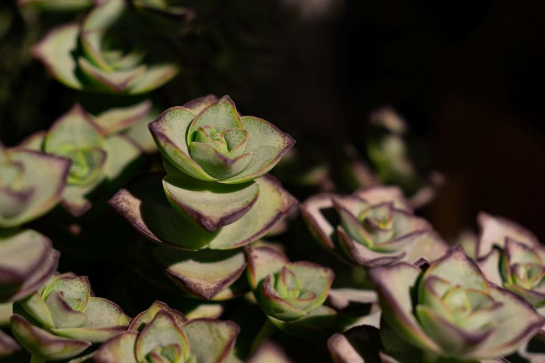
Planning a pinch grasp: is the succulent rosette at (208, 194) narrower than the 1 inch finger gap?

No.

how wide the leaf rosette in focus at (65, 318) is? Tell me briefly.

Looks like 0.8 inches.

how long is the succulent plant at (372, 227)
Answer in a sentence.

It measures roughly 1.3 inches.

